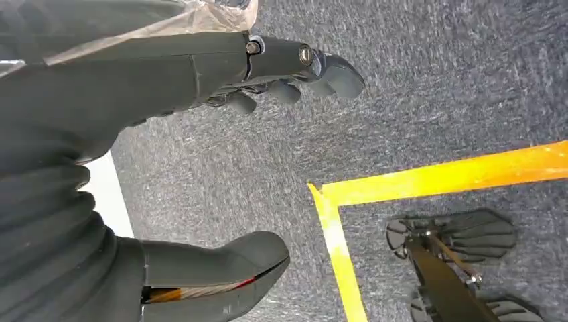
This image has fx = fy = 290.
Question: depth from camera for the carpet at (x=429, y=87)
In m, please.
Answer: Somewhere near 0.578 metres.

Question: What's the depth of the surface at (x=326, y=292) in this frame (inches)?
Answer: I'd estimate 33.5 inches.

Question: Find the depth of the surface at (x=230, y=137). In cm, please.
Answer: The depth is 94.7 centimetres.

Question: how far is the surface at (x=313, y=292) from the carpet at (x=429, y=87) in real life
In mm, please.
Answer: Looks like 654 millimetres.

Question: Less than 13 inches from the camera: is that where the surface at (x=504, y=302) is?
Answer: nope

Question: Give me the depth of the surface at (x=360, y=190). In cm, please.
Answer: Approximately 71.3 centimetres.

